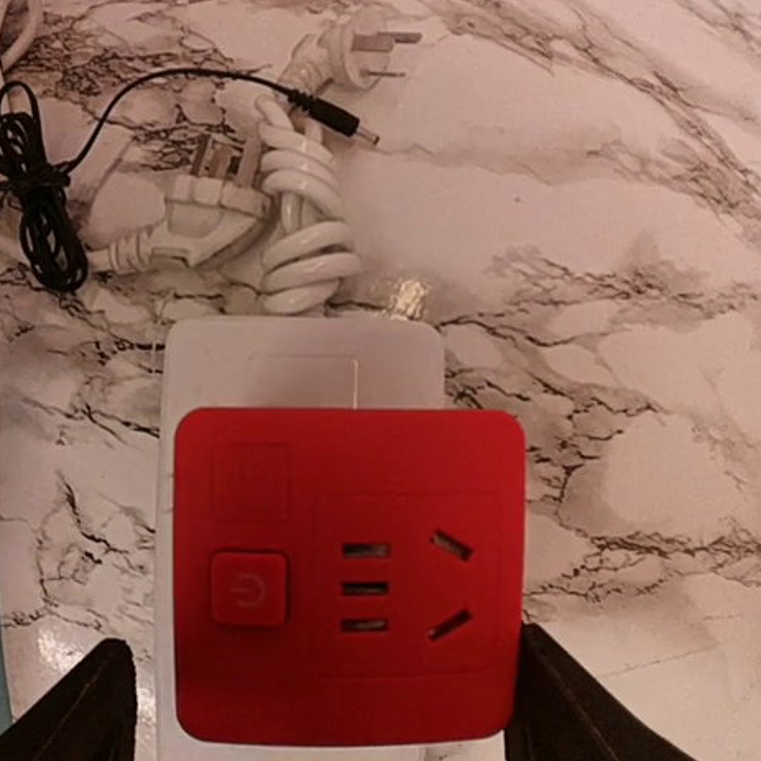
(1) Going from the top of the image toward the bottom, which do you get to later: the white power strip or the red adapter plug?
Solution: the red adapter plug
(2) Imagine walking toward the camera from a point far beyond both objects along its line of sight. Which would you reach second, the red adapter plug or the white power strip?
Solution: the red adapter plug
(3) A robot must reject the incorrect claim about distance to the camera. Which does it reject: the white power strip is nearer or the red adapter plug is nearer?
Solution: the white power strip is nearer
